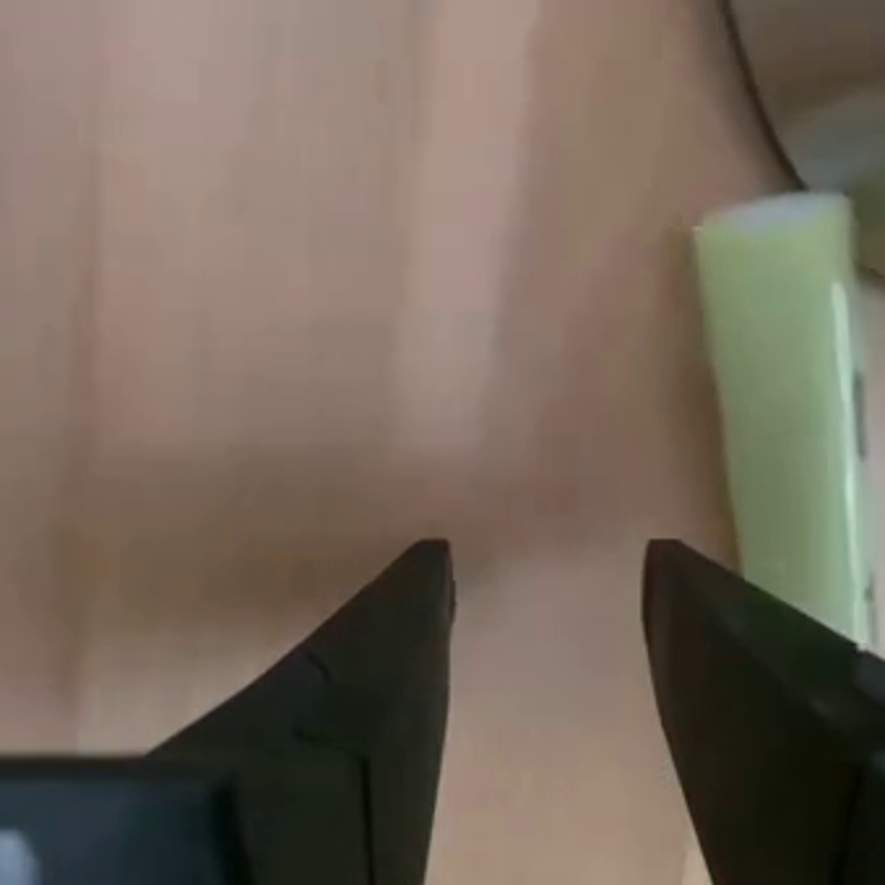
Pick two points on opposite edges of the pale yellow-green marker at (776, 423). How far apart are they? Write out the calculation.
True size ≈ 1.6 cm
Endpoints: (723, 427), (863, 417)
Size in the image = √((863 - 723)² + (427 - 417)²) = 140 px
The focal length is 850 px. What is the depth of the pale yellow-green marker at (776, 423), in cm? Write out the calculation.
Depth = focal length · true size / size in the image = 850 · 1.6 / 140 = 9.7 cm
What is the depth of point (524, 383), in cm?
10.9
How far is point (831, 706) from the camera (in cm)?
6.3
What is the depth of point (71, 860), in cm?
3.7
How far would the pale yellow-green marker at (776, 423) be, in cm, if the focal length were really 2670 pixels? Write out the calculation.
Depth = focal length · true size / size in the image = 2670 · 1.6 / 140 = 30.5 cm
